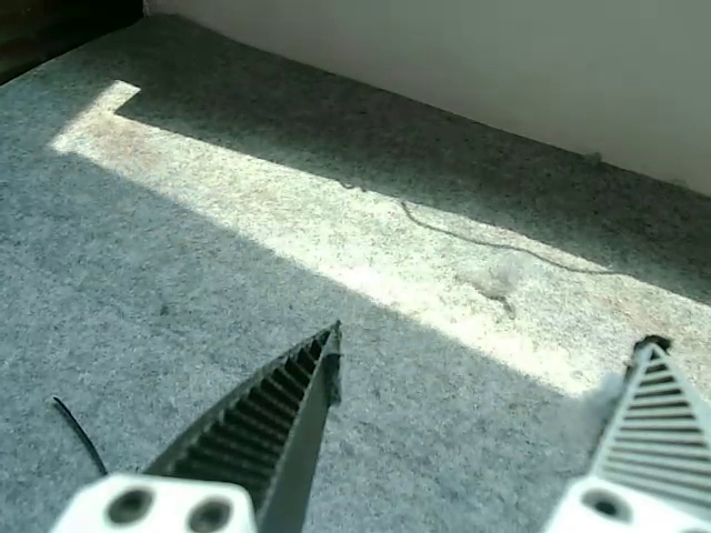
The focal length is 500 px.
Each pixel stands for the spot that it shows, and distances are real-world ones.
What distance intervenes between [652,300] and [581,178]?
116 mm

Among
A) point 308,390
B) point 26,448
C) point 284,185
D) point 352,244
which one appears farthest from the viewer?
point 284,185

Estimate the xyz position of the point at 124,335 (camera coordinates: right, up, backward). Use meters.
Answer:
(-0.124, -0.038, -0.271)

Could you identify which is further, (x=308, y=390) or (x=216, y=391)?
(x=216, y=391)

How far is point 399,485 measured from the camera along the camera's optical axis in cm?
22.9

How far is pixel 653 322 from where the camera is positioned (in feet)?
0.985

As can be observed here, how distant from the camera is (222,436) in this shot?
3.64 inches

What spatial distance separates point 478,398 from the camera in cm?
26.0

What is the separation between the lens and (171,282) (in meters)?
0.296

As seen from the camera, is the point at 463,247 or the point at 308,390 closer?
the point at 308,390

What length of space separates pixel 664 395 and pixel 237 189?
304 mm

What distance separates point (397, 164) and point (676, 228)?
20.3 centimetres

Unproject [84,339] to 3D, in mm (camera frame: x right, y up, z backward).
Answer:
(-144, -39, -268)

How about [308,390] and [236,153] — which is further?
[236,153]

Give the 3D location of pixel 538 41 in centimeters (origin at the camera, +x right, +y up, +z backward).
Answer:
(13.4, 16.4, -36.8)

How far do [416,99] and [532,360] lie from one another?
10.29 inches

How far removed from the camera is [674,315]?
0.304 meters

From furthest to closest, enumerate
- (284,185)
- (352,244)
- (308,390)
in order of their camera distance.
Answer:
(284,185), (352,244), (308,390)

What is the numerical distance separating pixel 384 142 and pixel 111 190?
8.00 inches

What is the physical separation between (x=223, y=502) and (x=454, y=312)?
23.5cm

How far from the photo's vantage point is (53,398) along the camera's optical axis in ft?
0.807

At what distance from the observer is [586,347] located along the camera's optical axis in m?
0.286

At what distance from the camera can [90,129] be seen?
0.385 m
